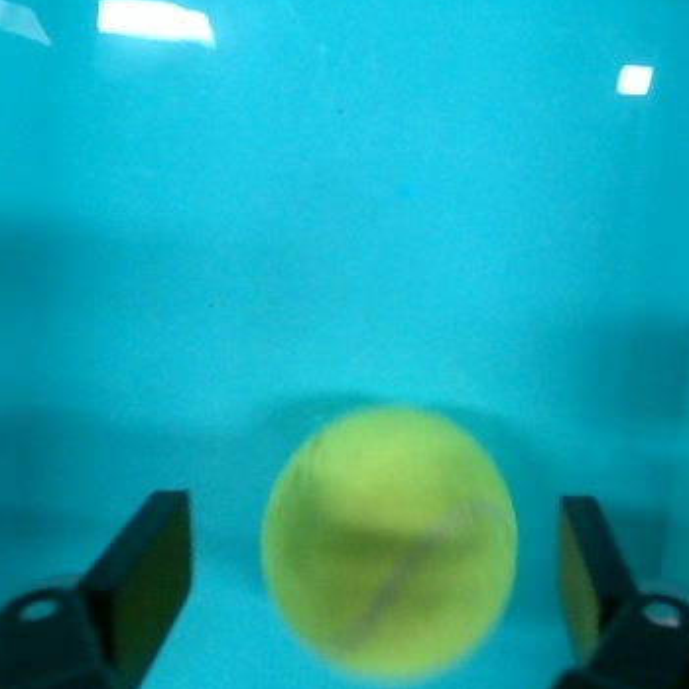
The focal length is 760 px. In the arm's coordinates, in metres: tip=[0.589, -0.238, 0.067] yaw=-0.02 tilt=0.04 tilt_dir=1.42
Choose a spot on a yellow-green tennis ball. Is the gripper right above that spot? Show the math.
Yellow-green tennis ball: at (388, 524)
Where the gripper would land: (387, 462)
Offset right in the picture ≈ 0.001 m
Offset up in the picture ≈ -0.013 m
Picture right, in the arm's axes = (cos(yaw), sin(yaw)) = (cos(-0.02), sin(-0.02)) = (1.000, -0.020)
Picture up, in the arm's axes = (-sin(yaw), cos(yaw)) = (0.020, 1.000)
Move = offset right * picture right + offset up * picture up = 0.001 * (1.000, -0.020) + (-0.013) * (0.020, 1.000) = (0.001, -0.013) m
Target = tip + move = (0.589, -0.238) + (0.001, -0.013) = (0.590, -0.251) m
Length of the move = sqrt(0.001^2 + (-0.013)^2) = 0.013 m
Lined up (within 0.02 m)? 0.013 < 0.02, so yes
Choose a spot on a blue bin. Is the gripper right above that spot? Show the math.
Blue bin: at (558, 111)
Where the gripper would land: (387, 462)
Offset right in the picture ≈ 0.050 m
Offset up in the picture ≈ 0.094 m
Picture right, in the arm's axes = (cos(yaw), sin(yaw)) = (cos(-0.02), sin(-0.02)) = (1.000, -0.020)
Picture up, in the arm's axes = (-sin(yaw), cos(yaw)) = (0.020, 1.000)
Move = offset right * picture right + offset up * picture up = 0.050 * (1.000, -0.020) + 0.094 * (0.020, 1.000) = (0.052, 0.093) m
Target = tip + move = (0.589, -0.238) + (0.052, 0.093) = (0.641, -0.145) m
Length of the move = sqrt(0.052^2 + 0.093^2) = 0.107 m
Lined up (within 0.02 m)? 0.107 >= 0.02, so no
